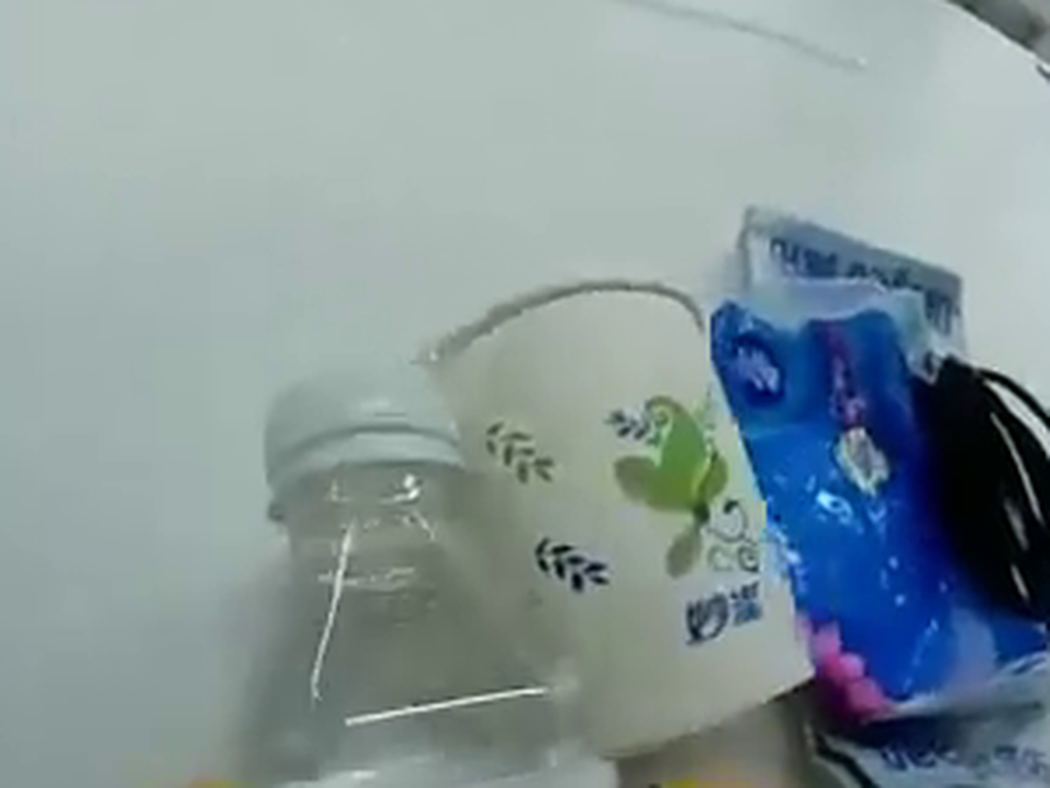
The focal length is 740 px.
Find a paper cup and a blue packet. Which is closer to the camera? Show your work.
Paper cup: pixel (582, 386), depth ≈ 12.8 cm
Blue packet: pixel (908, 639), depth ≈ 16.3 cm
Comparison: 12.8 < 16.3
Closer: paper cup
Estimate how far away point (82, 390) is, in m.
0.18
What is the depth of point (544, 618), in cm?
11.9
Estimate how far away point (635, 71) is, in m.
0.34
